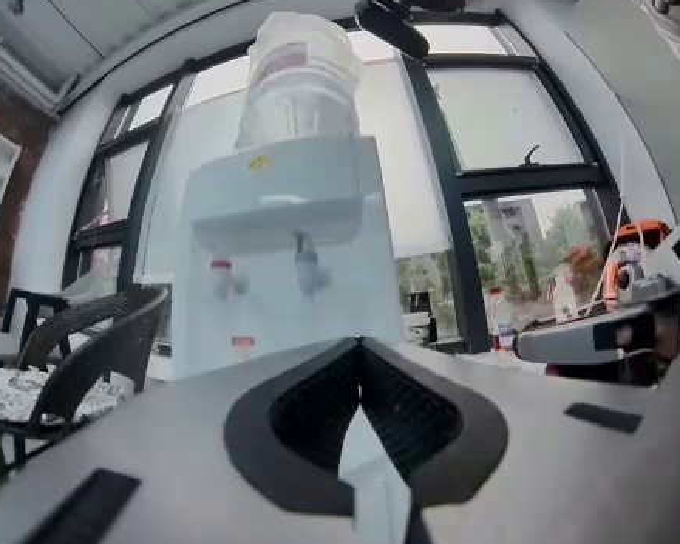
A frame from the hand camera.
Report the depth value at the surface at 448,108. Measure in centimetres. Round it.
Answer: approx. 89 centimetres
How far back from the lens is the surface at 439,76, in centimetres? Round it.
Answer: approx. 92 centimetres
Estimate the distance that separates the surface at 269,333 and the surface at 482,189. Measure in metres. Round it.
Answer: approx. 0.95 metres
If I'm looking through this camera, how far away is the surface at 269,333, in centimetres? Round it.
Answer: approx. 29 centimetres
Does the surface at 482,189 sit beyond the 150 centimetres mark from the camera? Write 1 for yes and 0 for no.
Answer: 0
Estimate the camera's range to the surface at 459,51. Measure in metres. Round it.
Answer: approx. 0.97 metres
